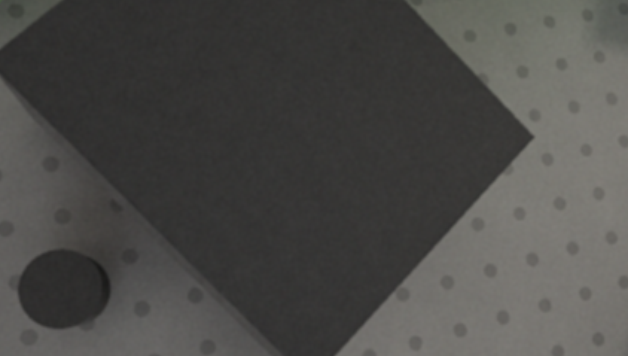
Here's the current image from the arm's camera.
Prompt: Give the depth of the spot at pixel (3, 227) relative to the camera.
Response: It's about 176 mm away.

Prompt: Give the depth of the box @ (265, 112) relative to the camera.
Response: It's about 151 mm away.

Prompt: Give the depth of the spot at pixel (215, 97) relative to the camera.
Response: It's about 149 mm away.

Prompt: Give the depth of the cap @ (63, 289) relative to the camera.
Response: It's about 157 mm away.

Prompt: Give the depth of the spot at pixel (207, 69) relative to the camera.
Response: It's about 150 mm away.

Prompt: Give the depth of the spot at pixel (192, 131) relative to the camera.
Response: It's about 146 mm away.

